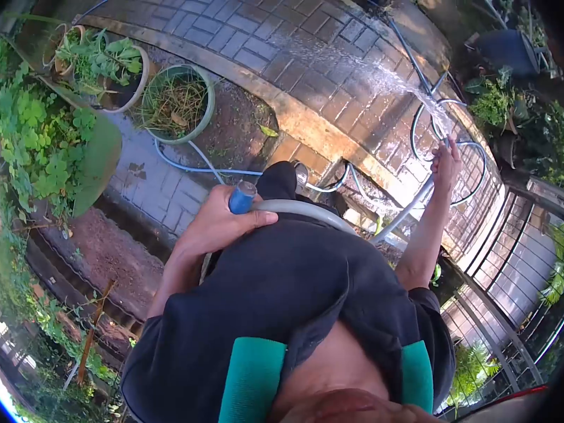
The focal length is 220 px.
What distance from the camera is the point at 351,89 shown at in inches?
41.42

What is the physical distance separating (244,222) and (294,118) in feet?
3.337

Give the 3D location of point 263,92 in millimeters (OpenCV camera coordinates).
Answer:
(-94, -648, 1048)

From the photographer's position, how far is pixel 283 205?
0.287 meters

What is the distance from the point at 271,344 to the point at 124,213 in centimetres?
165.2

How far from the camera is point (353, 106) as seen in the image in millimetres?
1096

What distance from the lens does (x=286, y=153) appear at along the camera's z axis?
119.8 centimetres

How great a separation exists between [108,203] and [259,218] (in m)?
1.677

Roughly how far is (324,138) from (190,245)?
1088mm

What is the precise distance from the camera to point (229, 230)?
0.251 m

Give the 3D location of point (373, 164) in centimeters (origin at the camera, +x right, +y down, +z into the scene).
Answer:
(55.8, -28.0, 121.7)

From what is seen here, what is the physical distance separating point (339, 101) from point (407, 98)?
1.535 feet

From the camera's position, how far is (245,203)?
25.2 cm

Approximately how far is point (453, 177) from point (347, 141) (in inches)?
34.15

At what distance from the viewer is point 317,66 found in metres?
0.992

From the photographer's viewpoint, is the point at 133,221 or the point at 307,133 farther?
the point at 133,221

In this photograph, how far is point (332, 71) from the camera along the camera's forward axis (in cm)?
100.0

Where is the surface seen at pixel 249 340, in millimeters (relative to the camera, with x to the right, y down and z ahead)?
(-21, 90, 130)

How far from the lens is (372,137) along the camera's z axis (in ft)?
3.792
